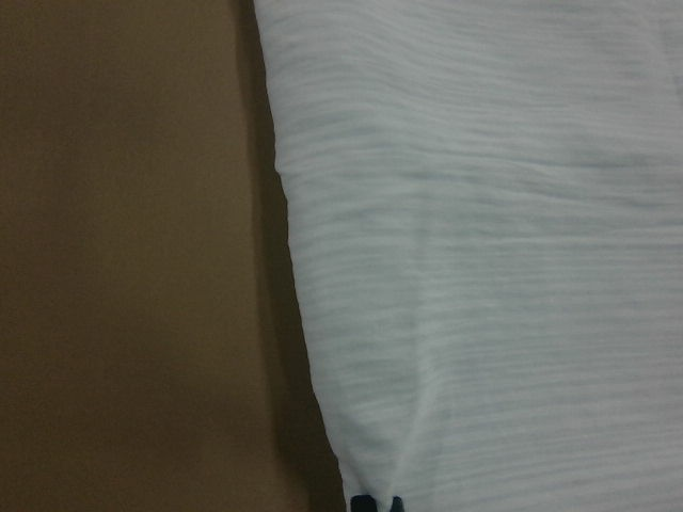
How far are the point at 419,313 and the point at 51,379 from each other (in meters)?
0.118

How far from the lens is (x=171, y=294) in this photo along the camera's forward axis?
0.163 metres

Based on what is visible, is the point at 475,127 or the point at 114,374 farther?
the point at 475,127

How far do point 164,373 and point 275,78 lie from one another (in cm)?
10.6

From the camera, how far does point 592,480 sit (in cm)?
17.7

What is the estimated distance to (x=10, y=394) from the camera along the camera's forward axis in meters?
0.150

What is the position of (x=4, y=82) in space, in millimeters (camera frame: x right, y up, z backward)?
(-113, 59, -165)

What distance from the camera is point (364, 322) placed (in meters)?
0.156

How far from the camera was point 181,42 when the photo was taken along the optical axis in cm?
17.9

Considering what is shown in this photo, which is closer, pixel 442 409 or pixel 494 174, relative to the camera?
pixel 442 409

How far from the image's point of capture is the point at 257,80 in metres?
0.182

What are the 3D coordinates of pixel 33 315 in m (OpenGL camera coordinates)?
(-0.096, -0.018, -0.155)

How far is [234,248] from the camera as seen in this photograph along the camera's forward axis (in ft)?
0.554

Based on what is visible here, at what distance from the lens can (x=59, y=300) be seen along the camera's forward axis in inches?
6.18

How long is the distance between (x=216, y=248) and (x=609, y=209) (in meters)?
0.155

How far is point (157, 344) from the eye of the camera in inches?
6.29

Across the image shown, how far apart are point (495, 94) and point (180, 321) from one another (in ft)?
0.484

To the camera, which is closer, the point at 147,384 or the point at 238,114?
the point at 147,384

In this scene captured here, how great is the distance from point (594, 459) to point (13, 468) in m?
0.192

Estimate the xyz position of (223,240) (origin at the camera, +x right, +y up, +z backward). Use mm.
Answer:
(-40, 6, -169)

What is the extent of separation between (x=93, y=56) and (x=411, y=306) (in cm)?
14.0
